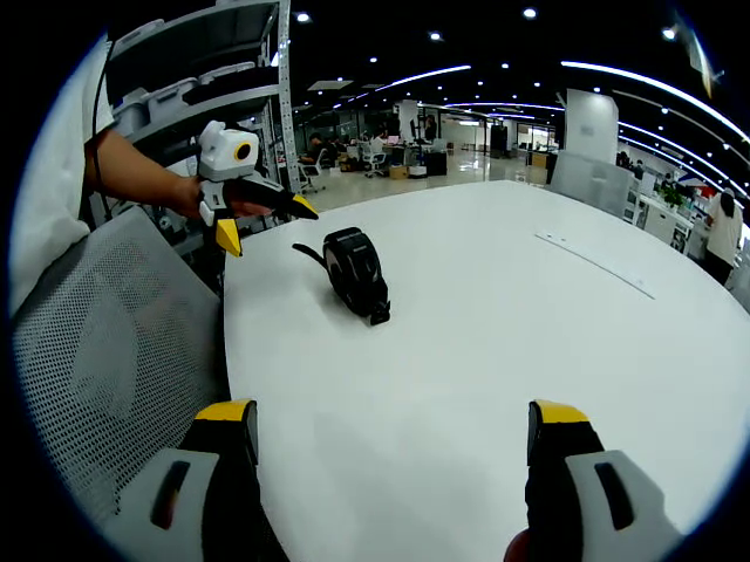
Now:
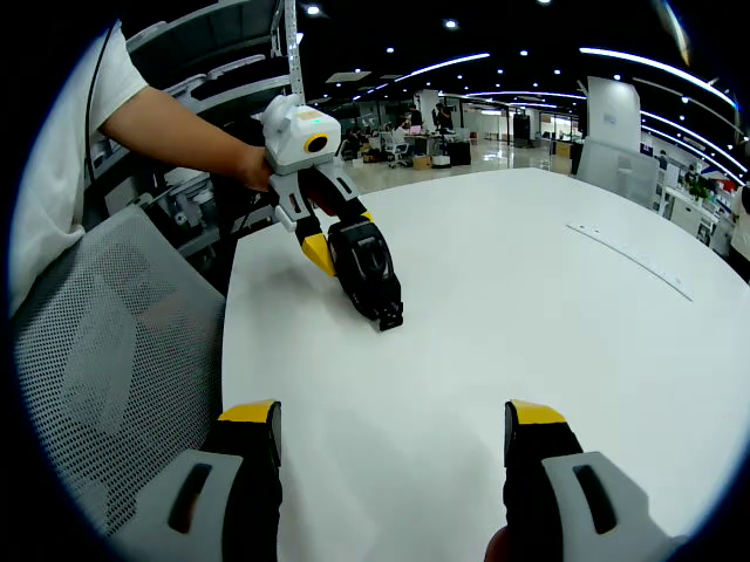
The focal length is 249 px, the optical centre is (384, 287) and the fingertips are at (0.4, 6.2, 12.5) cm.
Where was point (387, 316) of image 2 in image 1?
[377, 313]
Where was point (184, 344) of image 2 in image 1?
[185, 342]
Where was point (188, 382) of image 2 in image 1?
[190, 377]
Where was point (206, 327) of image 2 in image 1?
[205, 326]
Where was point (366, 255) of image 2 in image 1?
[360, 261]
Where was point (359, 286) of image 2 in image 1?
[352, 287]
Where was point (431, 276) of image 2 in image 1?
[414, 281]
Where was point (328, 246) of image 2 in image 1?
[324, 252]
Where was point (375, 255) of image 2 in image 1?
[368, 261]
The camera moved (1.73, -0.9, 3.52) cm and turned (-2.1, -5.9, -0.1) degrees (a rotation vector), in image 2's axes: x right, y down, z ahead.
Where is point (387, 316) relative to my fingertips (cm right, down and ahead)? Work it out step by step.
In image 1: (377, 313)
Lens distortion: small
Without the rotation = (377, 313) rotated by (2.1, 5.9, 0.1) degrees = (403, 304)
Disparity in x = 403 - 387 = 16 px
Pixels from centre = 403 - 384 = 19 px
Depth = (focal length * move right - pixels from centre * move ahead) / disparity = (249 * 1.73 - 19 * 3.52) / 16 = (430.77 - 66.88) / 16 = 363.89 / 16 = 22.7 cm
Right of the camera = (x - centre x) * depth / focal length = (387 - 384) * 22.7 / 249 = 0.3 cm
Down from the camera = (y - centre y) * depth / focal length = (316 - 287) * 22.7 / 249 = 2.6 cm
Offset = (right, down, depth) - fingertips = (0.3, 2.6, 22.7) - (0.4, 6.2, 12.5) = (-0.1, -3.6, 10.2) cm
Between the fingers? no
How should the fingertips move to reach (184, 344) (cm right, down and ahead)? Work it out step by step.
In image 1: (185, 342)
Lens distortion: too large to triangulate
Depth ≈ 19.5 cm
Right of the camera ≈ -21.2 cm
Down from the camera ≈ 6.1 cm
Offset = (right, down, depth) - fingertips = (-21.2, 6.1, 19.5) - (0.4, 6.2, 12.5) = (-21.6, -0.1, 7.0) cm
Between the fingers? no
